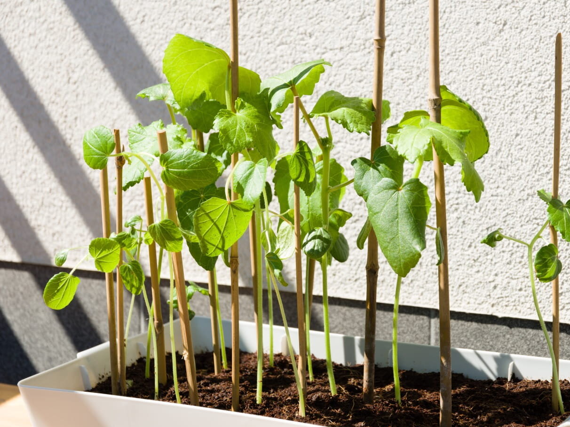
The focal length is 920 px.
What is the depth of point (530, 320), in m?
1.075
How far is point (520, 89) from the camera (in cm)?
104.3
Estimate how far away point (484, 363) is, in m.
0.945
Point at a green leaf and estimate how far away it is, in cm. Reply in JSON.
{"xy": [399, 221], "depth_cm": 73.7}
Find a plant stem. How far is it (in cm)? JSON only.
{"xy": [396, 342], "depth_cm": 87.8}
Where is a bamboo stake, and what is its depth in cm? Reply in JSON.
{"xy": [555, 194], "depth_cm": 82.9}
